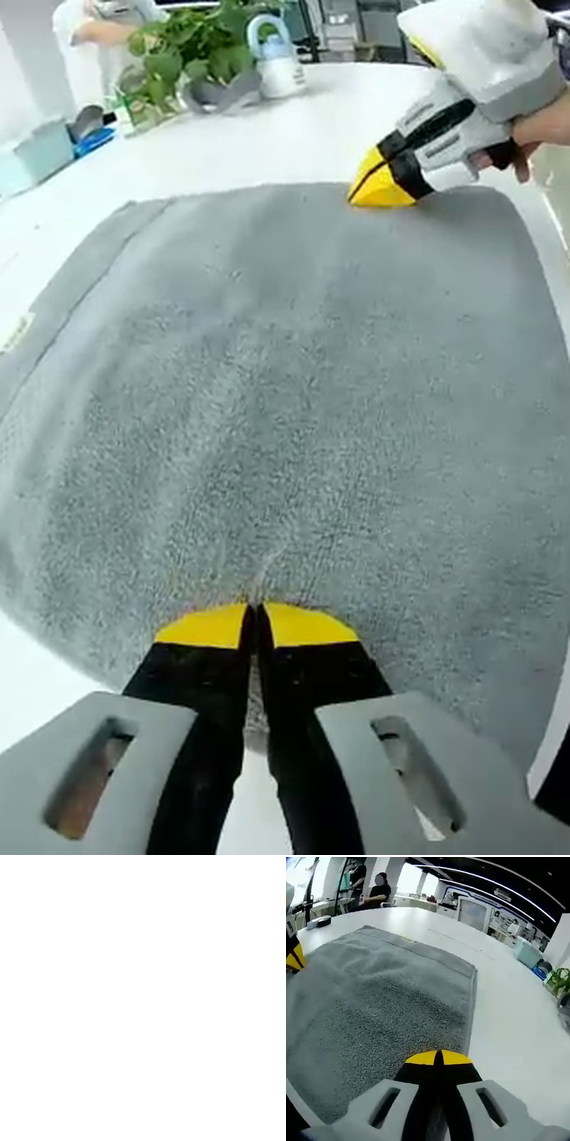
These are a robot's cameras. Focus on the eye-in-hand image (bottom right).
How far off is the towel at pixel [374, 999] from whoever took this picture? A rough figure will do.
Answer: ~0.14 m
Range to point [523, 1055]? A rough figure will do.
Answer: ~0.14 m
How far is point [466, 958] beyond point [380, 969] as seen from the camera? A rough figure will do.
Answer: ~0.13 m
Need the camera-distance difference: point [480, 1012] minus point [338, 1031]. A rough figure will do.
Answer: ~0.08 m
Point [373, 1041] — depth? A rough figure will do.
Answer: ~0.11 m
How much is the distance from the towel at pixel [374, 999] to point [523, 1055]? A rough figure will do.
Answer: ~0.23 m
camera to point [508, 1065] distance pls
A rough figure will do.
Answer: ~0.12 m
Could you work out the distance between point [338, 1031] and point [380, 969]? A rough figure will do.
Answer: ~0.11 m
